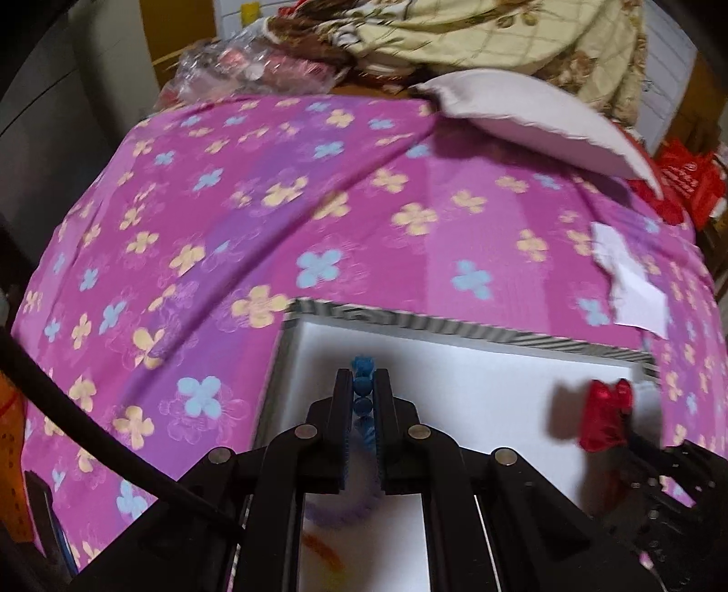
Q: closer one? the surface at (298, 113) / the surface at (470, 311)
A: The surface at (470, 311).
Q: How far does the surface at (168, 410) sit from the surface at (470, 311)?
A: About 25.1cm.
Q: What's the distance between the surface at (427, 300) and the surface at (298, 113)?
A: About 37.7cm.
Q: Nearer to camera: the surface at (168, 410), or the surface at (479, 245)?
A: The surface at (168, 410).
Q: If you stretched a string from the surface at (452, 118) straight to the surface at (479, 245), how long would it be?
A: About 26.8cm.
Q: Given the surface at (194, 173) and the surface at (427, 300), return the one farther from the camera.
A: The surface at (194, 173).
Q: Checking: how far is the surface at (452, 118) from my camera right now?
A: About 35.8cm.
